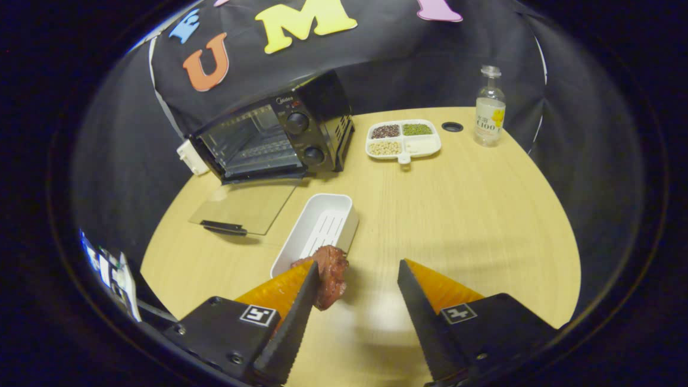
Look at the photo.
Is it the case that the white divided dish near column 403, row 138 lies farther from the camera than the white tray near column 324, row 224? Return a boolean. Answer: true
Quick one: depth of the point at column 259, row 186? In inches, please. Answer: It's 17.3 inches away.
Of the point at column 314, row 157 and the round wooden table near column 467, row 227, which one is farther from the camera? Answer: The point at column 314, row 157, by depth.
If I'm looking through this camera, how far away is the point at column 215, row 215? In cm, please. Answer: Somewhere near 40.0 centimeters.
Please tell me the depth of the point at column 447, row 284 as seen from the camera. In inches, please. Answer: Estimated at 3.7 inches.
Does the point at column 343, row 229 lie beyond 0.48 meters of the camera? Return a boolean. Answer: false
